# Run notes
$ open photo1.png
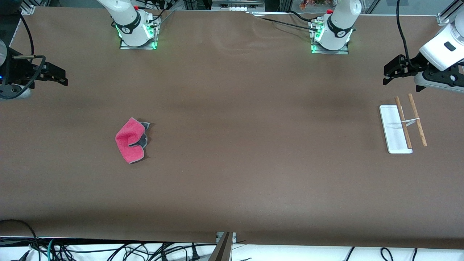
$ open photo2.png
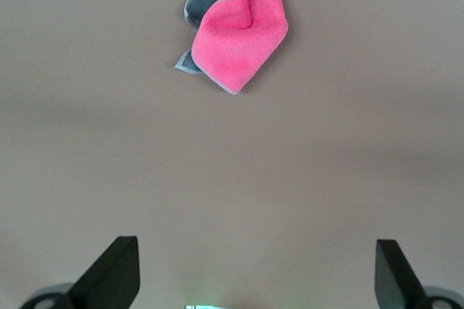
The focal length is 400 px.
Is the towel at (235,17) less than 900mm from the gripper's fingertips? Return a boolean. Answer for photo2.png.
true
